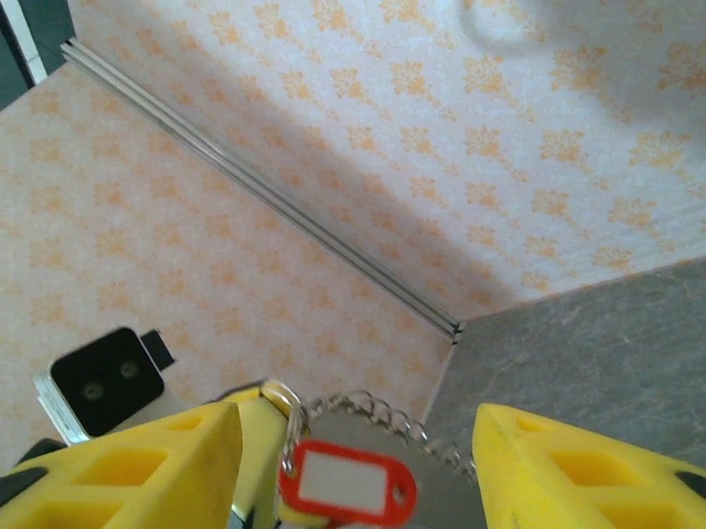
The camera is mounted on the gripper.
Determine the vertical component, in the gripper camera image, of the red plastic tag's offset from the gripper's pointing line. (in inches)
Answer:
down by 2.3 in
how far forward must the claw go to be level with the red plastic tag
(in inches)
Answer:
1.1 in
